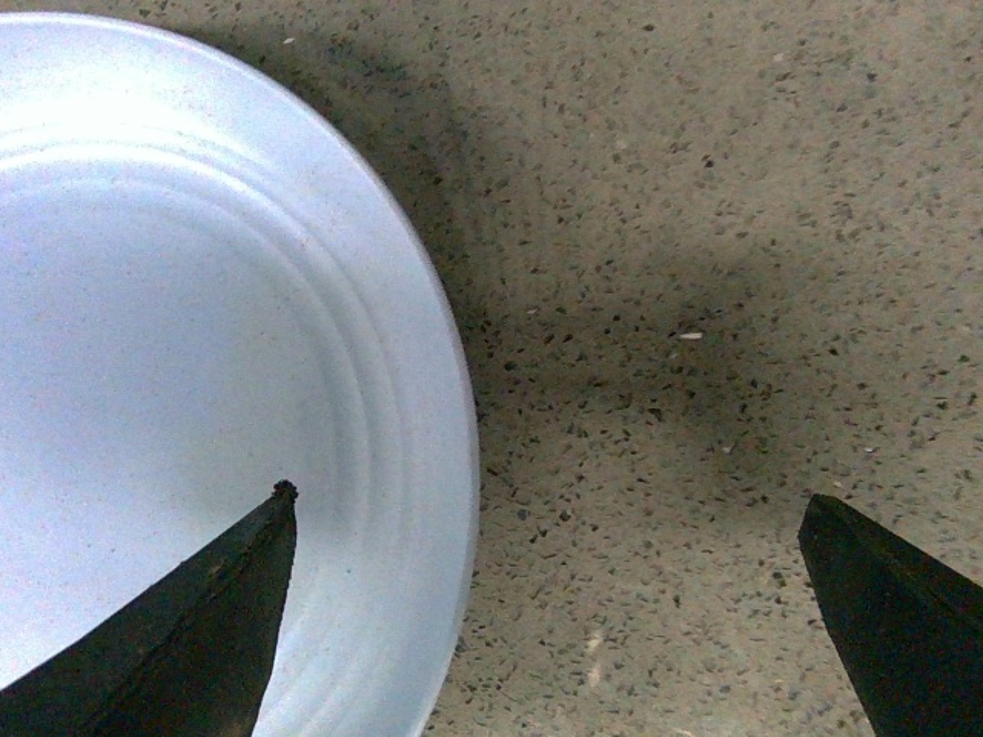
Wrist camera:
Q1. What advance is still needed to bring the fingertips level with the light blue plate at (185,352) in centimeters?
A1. roughly 6.0 cm

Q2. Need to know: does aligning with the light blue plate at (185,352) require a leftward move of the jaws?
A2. yes

